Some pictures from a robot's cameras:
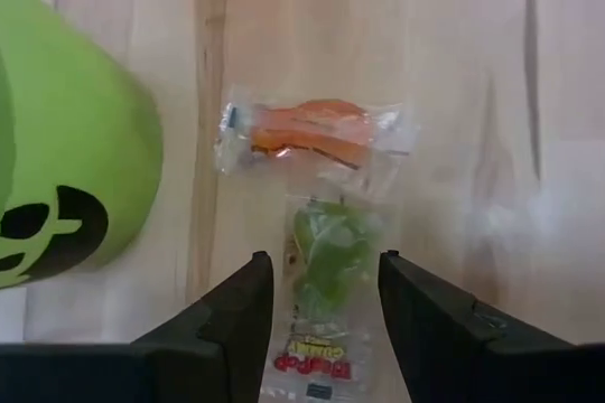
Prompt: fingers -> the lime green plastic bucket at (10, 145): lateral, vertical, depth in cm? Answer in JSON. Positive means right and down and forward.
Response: {"right_cm": -8.1, "down_cm": -3.9, "forward_cm": -0.8}

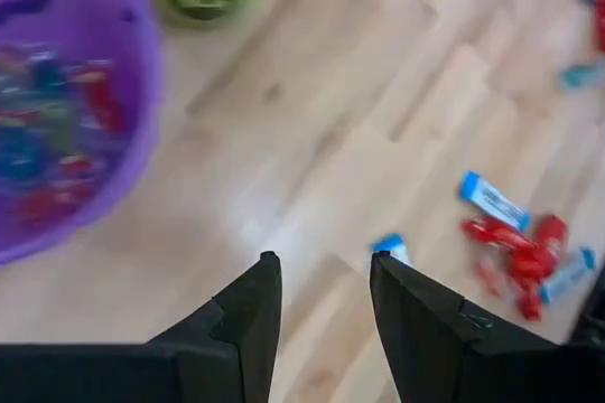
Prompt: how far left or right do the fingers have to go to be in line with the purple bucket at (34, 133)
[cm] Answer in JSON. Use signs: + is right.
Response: {"right_cm": -19.8}

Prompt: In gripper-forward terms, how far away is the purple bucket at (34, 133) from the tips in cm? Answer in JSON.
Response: {"result_cm": 16.3}

